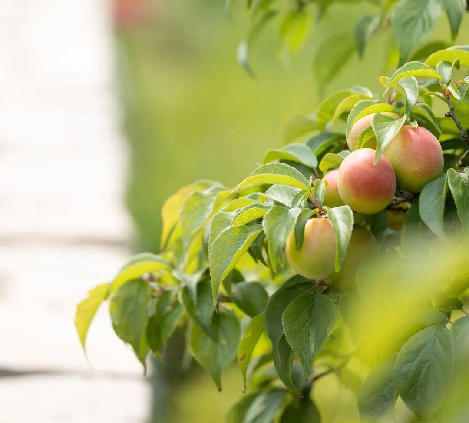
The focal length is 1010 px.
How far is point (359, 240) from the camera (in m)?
0.68
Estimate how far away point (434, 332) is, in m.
0.61
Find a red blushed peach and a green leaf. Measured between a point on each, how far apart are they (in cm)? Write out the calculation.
Red blushed peach: at (414, 158), depth: about 64.6 cm
Green leaf: at (425, 370), depth: about 60.7 cm
Offset in the image plane: about 13.0 cm
Depth offset = 64.6 - 60.7 = 3.9 cm
Total distance = sqrt(offset in the image plane^2 + depth offset^2) = sqrt(13.0^2 + 3.9^2) = 13.6 cm
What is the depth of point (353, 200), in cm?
64.8
